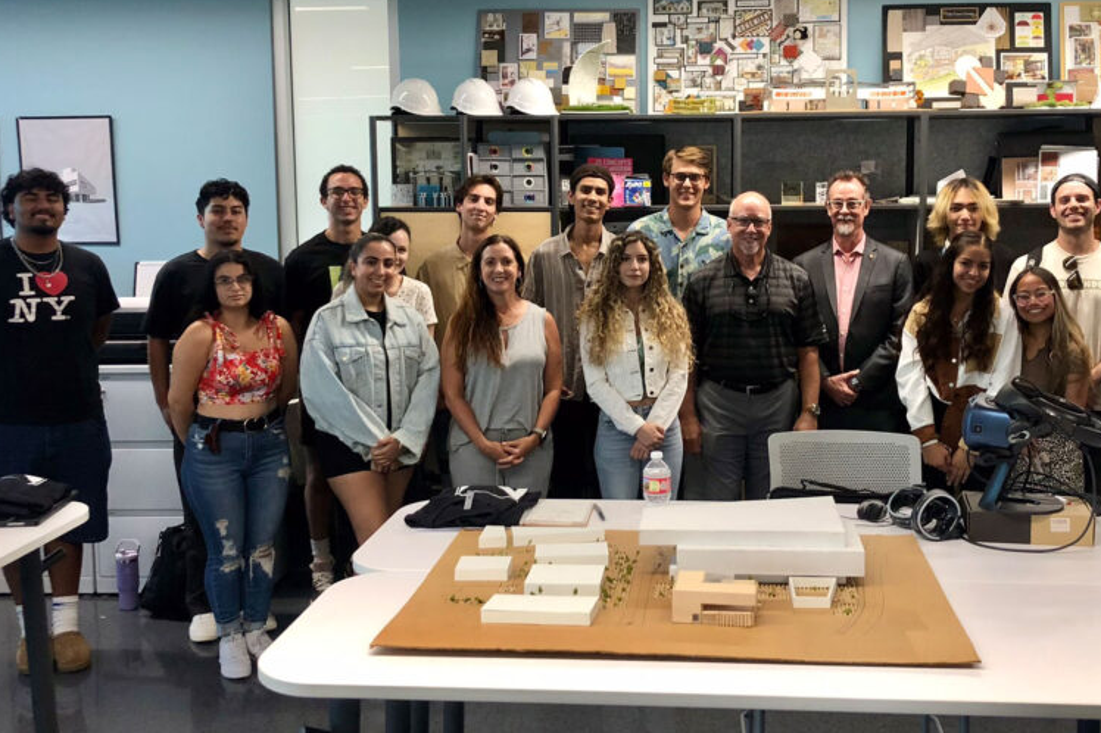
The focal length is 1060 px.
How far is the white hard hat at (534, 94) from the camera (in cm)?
514.8
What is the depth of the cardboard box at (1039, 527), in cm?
229.9
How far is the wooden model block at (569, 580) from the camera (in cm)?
194.0
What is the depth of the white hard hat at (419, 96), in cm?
518.4
